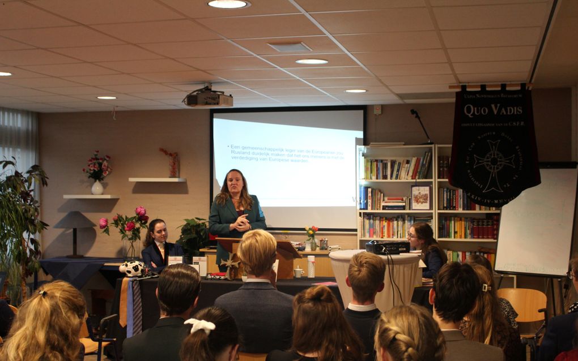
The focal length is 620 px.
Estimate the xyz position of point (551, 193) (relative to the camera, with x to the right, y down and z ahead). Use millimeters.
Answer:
(2814, 137, 6637)

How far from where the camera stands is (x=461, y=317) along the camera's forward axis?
8.53 feet

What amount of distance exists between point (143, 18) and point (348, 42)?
57.2 inches

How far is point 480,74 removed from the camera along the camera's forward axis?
5617 millimetres

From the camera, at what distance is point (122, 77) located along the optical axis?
584 cm

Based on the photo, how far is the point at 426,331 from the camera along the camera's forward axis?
1896 millimetres

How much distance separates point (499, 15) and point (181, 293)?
246 cm

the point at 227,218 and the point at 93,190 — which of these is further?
the point at 93,190

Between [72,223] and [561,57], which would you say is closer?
[561,57]

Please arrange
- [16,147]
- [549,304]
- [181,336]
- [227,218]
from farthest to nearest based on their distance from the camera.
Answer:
1. [16,147]
2. [549,304]
3. [227,218]
4. [181,336]

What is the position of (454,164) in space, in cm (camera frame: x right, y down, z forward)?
(159, -16, 594)

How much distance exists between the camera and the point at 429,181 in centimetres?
766

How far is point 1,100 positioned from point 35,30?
3946 millimetres

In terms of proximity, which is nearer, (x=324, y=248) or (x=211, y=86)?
(x=211, y=86)

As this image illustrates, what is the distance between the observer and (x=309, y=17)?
12.1ft

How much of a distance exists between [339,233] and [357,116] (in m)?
1.54

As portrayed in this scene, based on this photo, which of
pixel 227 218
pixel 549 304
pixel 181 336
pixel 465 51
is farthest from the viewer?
pixel 549 304

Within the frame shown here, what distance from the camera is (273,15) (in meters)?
3.65

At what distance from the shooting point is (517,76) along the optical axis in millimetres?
5754

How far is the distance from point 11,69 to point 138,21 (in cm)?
224

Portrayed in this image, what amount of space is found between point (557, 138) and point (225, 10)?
5.04 m

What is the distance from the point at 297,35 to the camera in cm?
417

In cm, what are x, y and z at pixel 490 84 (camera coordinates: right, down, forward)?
(199, -95, 610)
